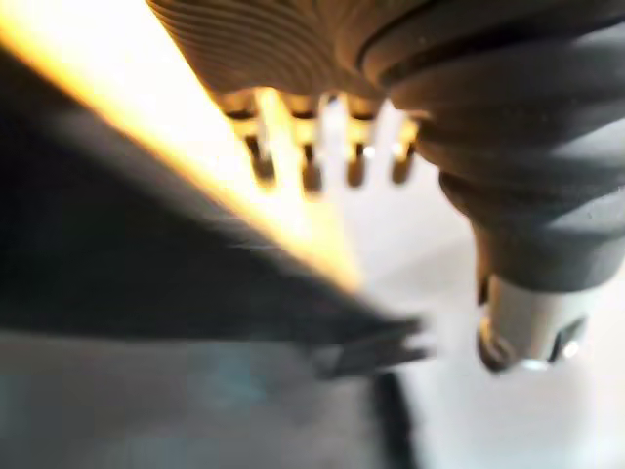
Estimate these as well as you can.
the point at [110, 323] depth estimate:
14.8 centimeters
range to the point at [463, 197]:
7.9 centimeters
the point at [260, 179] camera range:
13.9 centimeters
